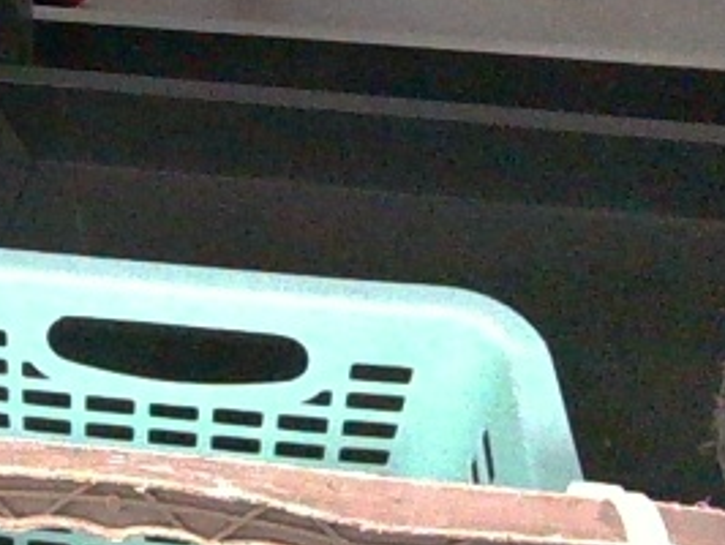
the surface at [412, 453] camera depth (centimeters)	49.7
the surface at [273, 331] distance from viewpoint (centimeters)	46.1
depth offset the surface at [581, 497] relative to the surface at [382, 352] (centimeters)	-16.2
